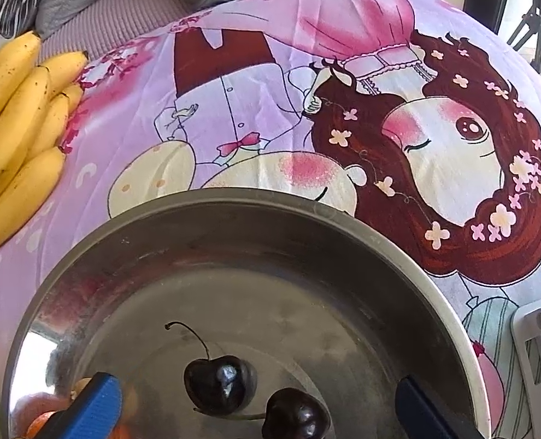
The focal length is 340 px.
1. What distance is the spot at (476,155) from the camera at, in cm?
Around 16.7 cm.
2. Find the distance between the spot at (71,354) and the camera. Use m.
Somewhere near 0.149 m.
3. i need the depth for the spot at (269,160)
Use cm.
Estimated at 18.4 cm.
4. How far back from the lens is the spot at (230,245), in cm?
I'd say 15.8 cm.
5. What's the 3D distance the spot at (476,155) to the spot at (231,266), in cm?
I get 15.2 cm.
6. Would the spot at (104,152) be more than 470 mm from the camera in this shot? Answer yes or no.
No
